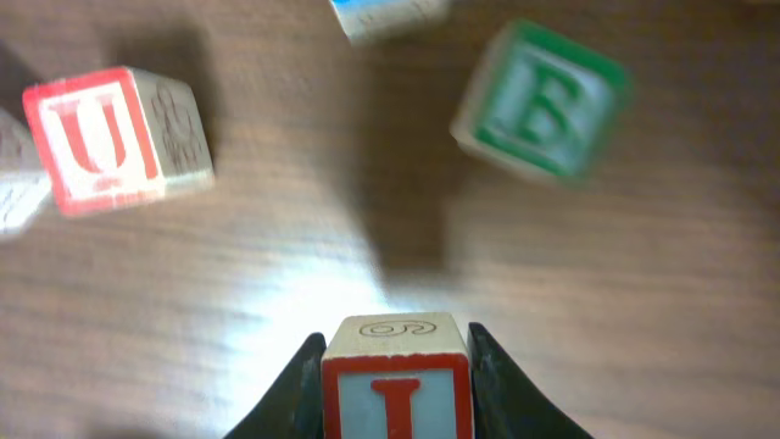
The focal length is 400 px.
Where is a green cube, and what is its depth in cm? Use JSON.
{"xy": [545, 99], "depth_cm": 9.6}
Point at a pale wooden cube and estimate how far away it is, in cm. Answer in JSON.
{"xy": [372, 18], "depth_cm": 11.0}
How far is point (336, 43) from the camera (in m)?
0.124
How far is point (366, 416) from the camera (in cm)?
7.6
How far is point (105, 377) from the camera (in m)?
0.148
